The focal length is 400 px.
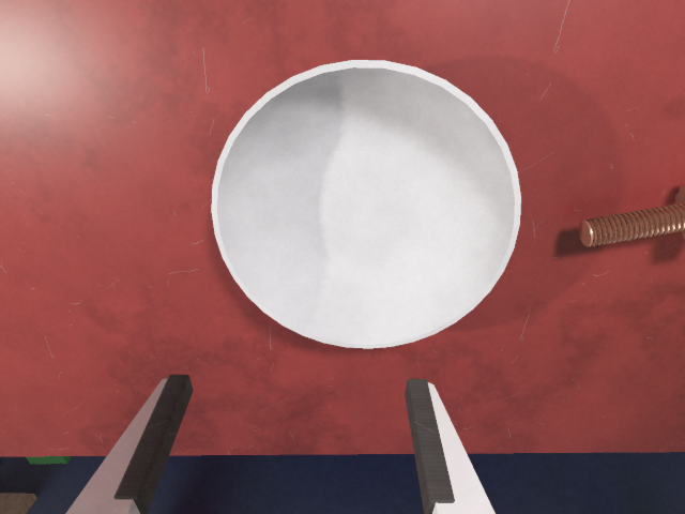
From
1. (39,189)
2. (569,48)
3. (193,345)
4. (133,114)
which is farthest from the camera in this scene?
(193,345)

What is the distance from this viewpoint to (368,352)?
300 millimetres

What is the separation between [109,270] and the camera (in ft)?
0.926

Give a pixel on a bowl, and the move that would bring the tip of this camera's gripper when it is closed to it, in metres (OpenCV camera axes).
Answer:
(366, 203), offset (0.029, -0.074, 0.110)

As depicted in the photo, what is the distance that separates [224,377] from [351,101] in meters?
0.237

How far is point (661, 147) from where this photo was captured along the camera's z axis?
21.8 centimetres

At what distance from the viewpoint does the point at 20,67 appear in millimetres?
223

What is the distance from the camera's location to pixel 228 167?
0.201 m

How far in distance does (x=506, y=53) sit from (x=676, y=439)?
332mm

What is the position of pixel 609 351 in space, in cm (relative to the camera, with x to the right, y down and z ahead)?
(19.1, 6.8, 28.4)

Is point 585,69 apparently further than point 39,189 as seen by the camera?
No

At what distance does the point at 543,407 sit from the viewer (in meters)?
0.313

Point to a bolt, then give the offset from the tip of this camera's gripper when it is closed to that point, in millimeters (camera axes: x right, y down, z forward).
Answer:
[635, 224], offset (172, -60, 82)

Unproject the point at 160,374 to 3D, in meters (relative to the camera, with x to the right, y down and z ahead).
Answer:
(-0.150, 0.096, 0.326)

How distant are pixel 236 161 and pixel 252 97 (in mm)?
43

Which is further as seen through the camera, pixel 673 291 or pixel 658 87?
pixel 673 291

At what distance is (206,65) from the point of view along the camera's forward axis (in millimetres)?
215

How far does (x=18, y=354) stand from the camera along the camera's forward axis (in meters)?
0.328

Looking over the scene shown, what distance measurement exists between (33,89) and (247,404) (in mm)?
264
